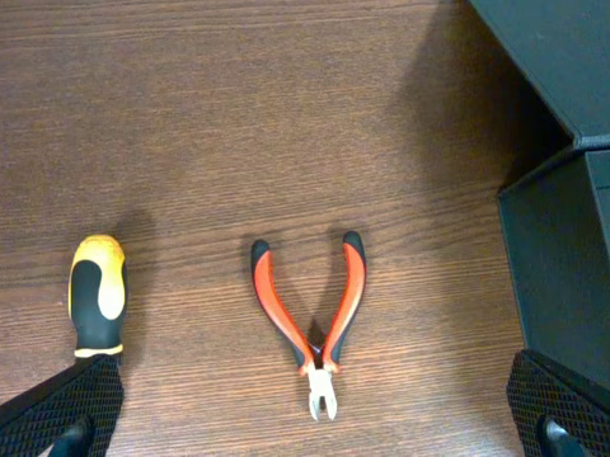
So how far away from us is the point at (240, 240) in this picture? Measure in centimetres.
Approximately 26.0 cm.
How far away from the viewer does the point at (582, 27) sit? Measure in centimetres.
24.7 cm from the camera.
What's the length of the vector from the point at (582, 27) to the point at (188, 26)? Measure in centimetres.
Approximately 25.6 cm.
